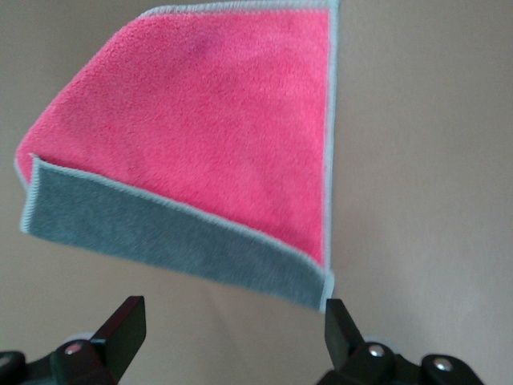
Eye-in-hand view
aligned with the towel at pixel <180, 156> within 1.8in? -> no
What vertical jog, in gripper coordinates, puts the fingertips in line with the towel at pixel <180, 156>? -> 7.9cm up
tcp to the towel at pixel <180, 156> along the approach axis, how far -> 6.6cm
